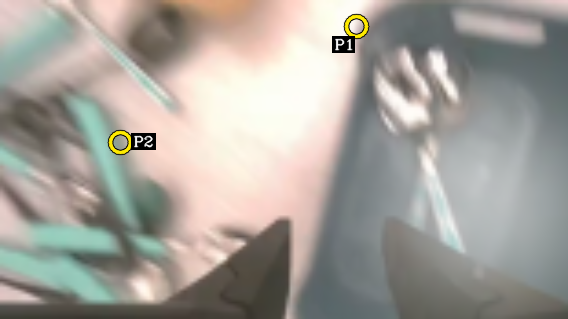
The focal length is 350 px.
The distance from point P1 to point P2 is 21.5 cm.
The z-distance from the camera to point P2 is 30.3 cm.
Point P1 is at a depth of 26.7 cm.
